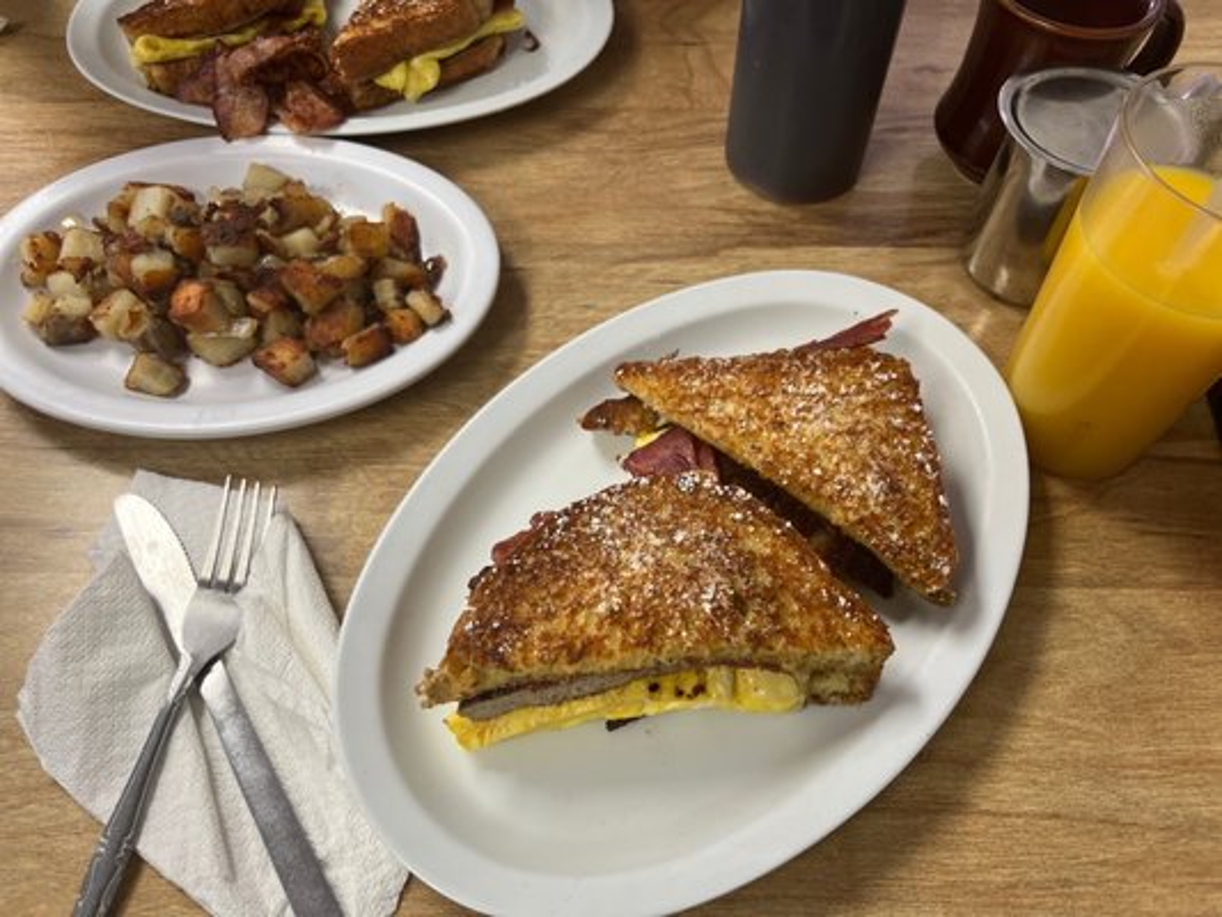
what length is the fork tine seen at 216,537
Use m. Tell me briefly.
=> Lengthwise, the fork tine seen at 216,537 comes in at around 0.040 meters.
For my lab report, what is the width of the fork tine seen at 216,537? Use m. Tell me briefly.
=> The estimated width of the fork tine seen at 216,537 is 0.004 meters.
